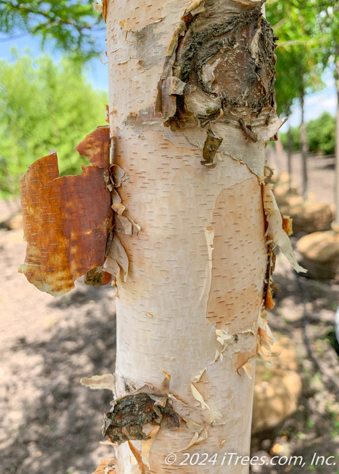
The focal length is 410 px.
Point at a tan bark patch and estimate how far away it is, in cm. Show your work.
Pixel: (66, 218)
Edges: (51, 294), (89, 134)
Span in pixels = √((89 − 51)² + (294 − 134)²) = 164 px
Physical span ≈ 11.0 cm
Distance = focal length × physical span / span in pixels = 410 × 11.0 / 164 = 27.5 cm
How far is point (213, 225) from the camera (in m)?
0.28
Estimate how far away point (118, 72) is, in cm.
28.0
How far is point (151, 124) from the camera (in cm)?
27.5
